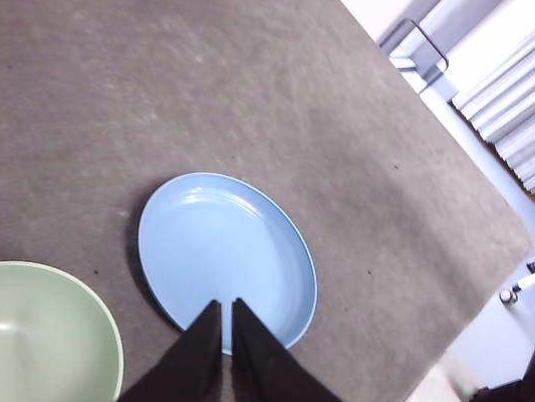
**Question:** What's the sideways correction so the jaws line up with the green bowl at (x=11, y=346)?
[A] 6 in left
[B] 6 in right
**Answer:** [A]

**Question:** vertical gripper-frame offset to the green bowl?
[A] 5 in down
[B] 5 in up
**Answer:** [A]

**Question:** Camera view: the blue plate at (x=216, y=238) left or right of the gripper?
[A] left
[B] right
**Answer:** [A]

**Question:** Report the depth value at the green bowl.
[A] 37 in
[B] 22 in
[C] 13 in
**Answer:** [C]

